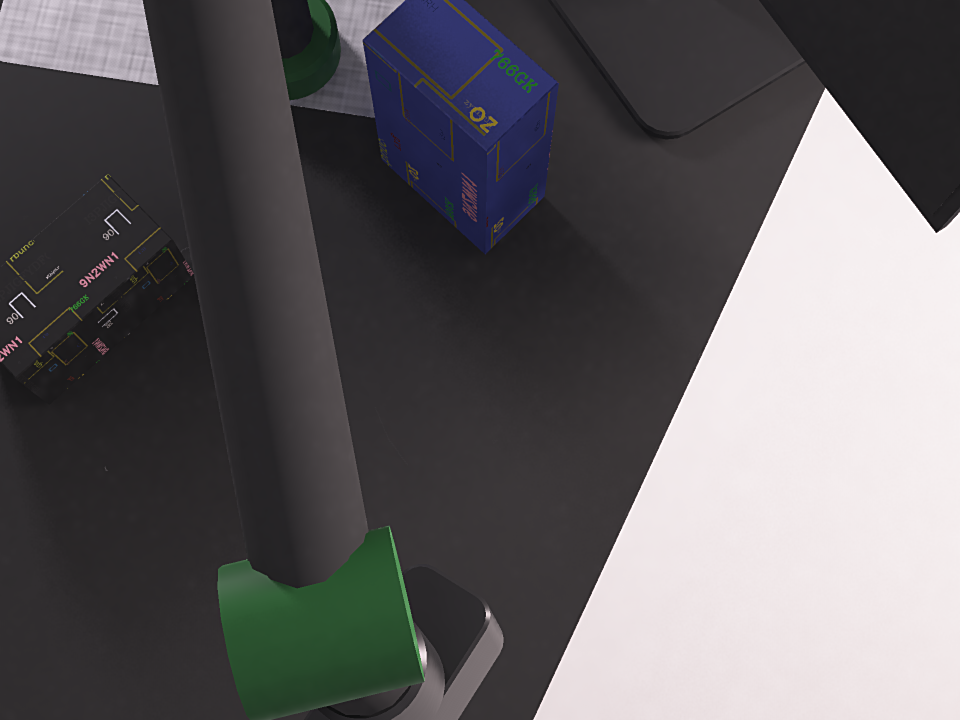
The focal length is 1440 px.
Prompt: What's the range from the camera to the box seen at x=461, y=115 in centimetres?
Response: 79.6

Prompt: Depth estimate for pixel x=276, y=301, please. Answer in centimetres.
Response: 48.9

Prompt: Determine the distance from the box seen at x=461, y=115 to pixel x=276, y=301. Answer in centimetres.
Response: 33.4

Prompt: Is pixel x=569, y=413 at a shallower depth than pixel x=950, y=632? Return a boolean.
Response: True

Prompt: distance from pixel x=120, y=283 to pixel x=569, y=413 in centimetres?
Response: 29.5

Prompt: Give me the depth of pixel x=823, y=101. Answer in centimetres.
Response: 196.9

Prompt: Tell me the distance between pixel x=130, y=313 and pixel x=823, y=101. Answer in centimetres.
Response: 129.7

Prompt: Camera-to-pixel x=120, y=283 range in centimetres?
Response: 88.0

